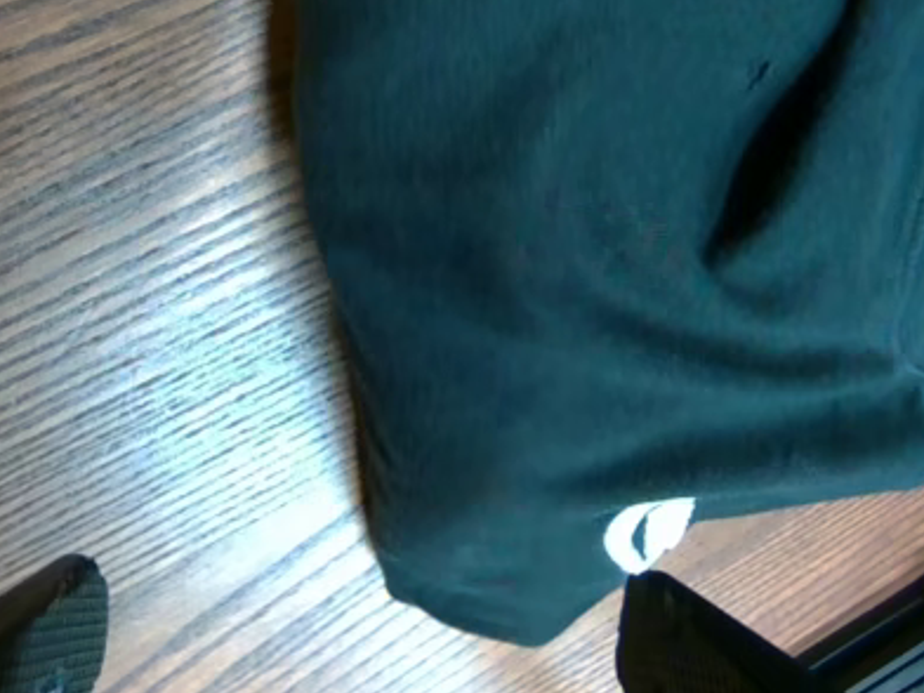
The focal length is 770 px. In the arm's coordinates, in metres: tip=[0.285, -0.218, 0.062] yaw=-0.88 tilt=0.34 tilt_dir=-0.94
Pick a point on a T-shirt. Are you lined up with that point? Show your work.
T-shirt: at (746, 53)
Spot straight below the gripper: (246, 337)
Offset right in the picture ~ 0.091 m
Offset up in the picture ~ 0.055 m
Picture right, in the arm's axes = (cos(yaw), sin(yaw)) = (cos(-0.88), sin(-0.88)) = (0.637, -0.771)
Picture up, in the arm's axes = (-sin(yaw), cos(yaw)) = (0.771, 0.637)
Move = offset right * picture right + offset up * picture up = 0.091 * (0.637, -0.771) + 0.055 * (0.771, 0.637) = (0.100, -0.035) m
Goal = tip + move = (0.285, -0.218) + (0.100, -0.035) = (0.385, -0.253) m
Length of the move = sqrt(0.100**2 + (-0.035)**2) = 0.106 m
Lined up (within 0.02 m)? 0.106 >= 0.02, so no
